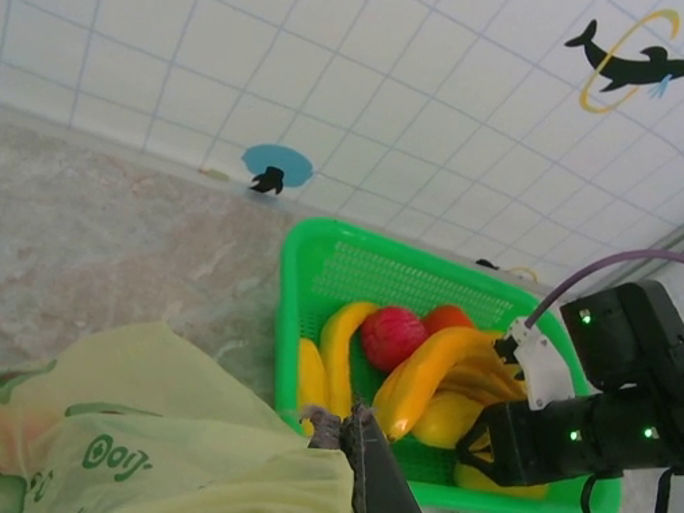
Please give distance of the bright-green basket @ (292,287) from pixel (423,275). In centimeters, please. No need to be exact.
19 centimeters or so.
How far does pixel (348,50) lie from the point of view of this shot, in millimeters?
I'd say 547 millimeters.
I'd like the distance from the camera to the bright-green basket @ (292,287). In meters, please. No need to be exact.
Maybe 0.45 meters.
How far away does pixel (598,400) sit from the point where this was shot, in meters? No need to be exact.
Pixel (598,400) sits about 0.38 meters away.
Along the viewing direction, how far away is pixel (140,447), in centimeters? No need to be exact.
Roughly 26 centimeters.
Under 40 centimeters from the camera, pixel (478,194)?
No.
